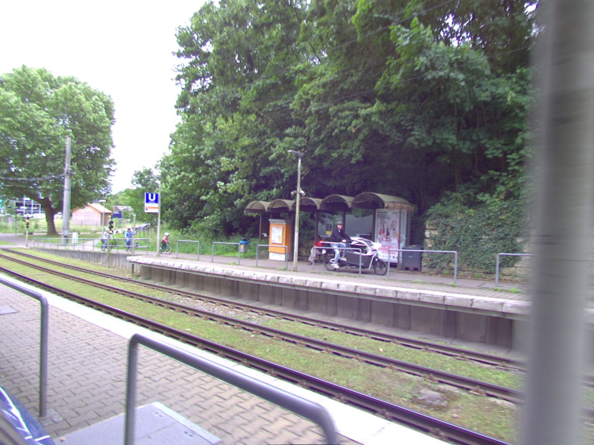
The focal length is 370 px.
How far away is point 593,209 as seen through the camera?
9475mm

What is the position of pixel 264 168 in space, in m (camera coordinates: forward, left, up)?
(20.84, 1.80, 2.98)

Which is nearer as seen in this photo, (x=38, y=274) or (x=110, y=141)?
(x=38, y=274)

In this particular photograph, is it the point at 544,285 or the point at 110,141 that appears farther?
the point at 110,141

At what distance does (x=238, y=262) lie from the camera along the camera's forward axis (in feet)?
61.5

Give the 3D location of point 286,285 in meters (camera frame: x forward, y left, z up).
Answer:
(11.70, 0.33, -1.94)

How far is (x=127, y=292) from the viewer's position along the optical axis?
16.0 metres

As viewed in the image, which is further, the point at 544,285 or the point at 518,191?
the point at 518,191

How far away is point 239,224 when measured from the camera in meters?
24.5

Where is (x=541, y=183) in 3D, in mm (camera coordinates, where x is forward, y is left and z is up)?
(10258, -6883, 1075)

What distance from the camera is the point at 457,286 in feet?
31.7

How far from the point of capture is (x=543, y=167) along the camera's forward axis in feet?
40.0

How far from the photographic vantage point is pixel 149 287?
56.9 feet

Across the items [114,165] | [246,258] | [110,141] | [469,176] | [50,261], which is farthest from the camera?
[114,165]

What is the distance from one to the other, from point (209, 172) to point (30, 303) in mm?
18388

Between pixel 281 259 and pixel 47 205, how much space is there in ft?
158

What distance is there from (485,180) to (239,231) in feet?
53.8

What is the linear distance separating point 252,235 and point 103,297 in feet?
33.4

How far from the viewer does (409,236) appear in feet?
44.2

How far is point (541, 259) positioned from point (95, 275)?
22.0 metres

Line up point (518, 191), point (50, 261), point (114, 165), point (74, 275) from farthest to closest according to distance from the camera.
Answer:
point (114, 165) > point (50, 261) > point (74, 275) > point (518, 191)

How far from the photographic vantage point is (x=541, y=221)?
10196 mm

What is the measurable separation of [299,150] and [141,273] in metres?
11.0
